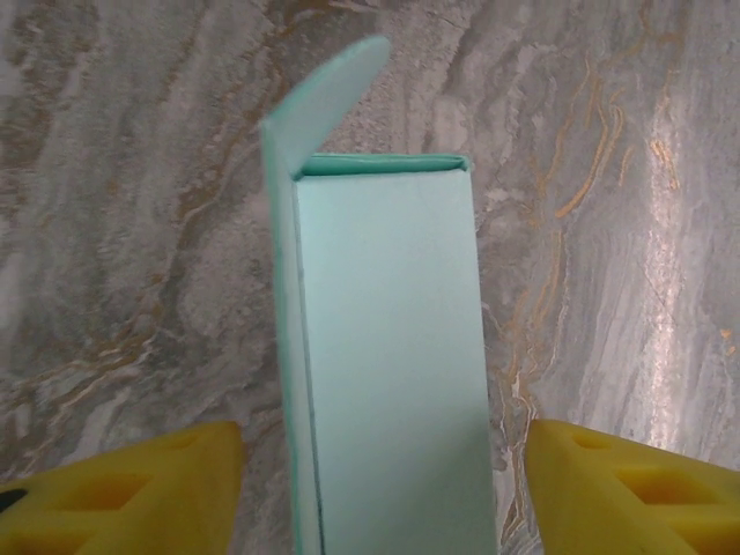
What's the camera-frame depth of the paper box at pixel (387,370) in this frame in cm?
The paper box at pixel (387,370) sits about 9.8 centimetres away.
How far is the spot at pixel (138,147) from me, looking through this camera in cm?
The camera is 21.3 centimetres from the spot at pixel (138,147).
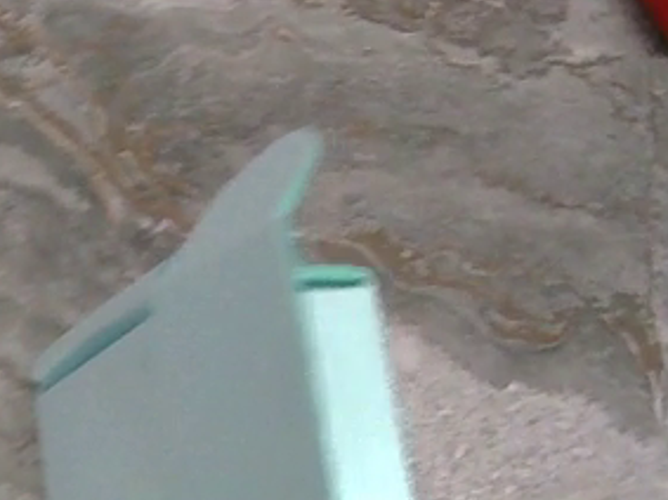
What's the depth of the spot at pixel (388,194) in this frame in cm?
The spot at pixel (388,194) sits about 30.6 centimetres away.
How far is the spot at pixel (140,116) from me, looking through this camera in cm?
The camera is 27.4 centimetres from the spot at pixel (140,116).
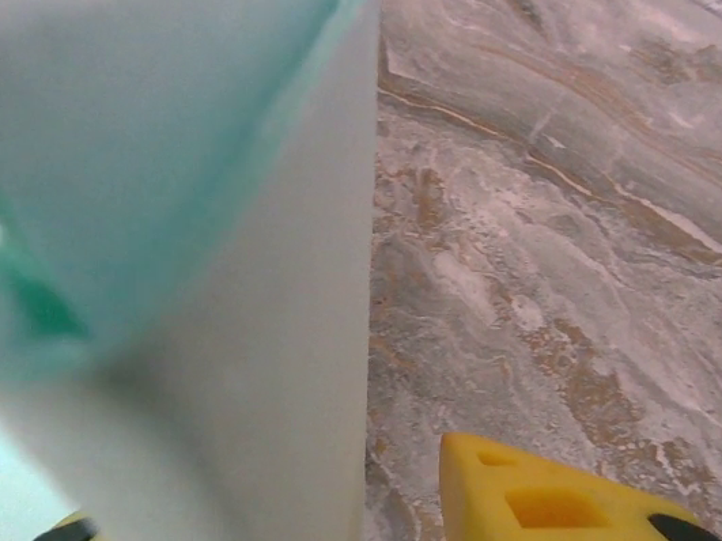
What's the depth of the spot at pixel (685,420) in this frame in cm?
The spot at pixel (685,420) sits about 23.0 centimetres away.
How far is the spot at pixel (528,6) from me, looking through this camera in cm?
The camera is 28.1 centimetres from the spot at pixel (528,6).
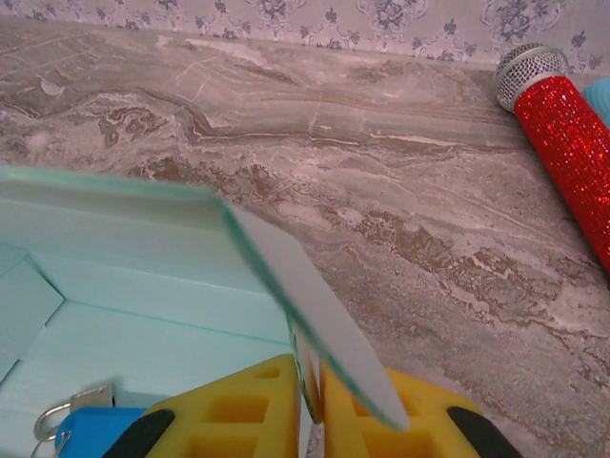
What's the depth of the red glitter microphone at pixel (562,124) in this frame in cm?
The red glitter microphone at pixel (562,124) sits about 24.1 centimetres away.
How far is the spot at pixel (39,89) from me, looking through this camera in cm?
The camera is 32.6 centimetres from the spot at pixel (39,89).
